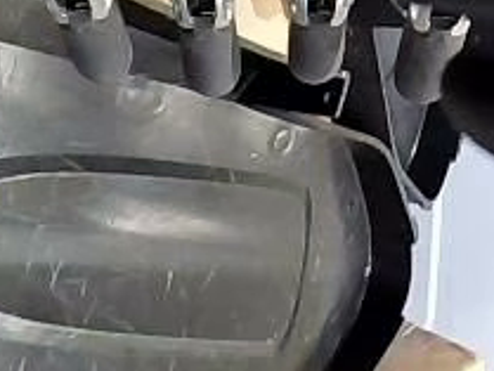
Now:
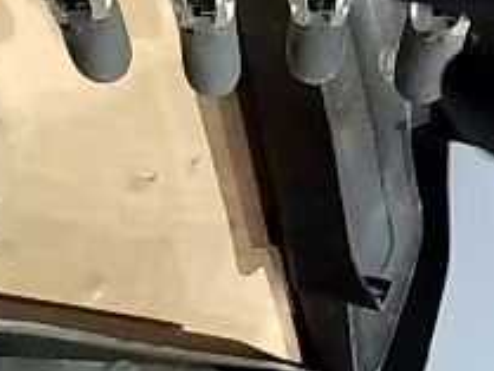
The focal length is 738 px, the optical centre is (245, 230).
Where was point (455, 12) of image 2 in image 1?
on the gripper
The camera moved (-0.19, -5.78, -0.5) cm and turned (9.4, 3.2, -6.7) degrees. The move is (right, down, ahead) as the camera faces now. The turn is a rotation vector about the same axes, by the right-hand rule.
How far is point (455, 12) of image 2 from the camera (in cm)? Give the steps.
Match in image 1: it moves with the camera, so can't triangulate
Depth by eye ≈ 6.2 cm
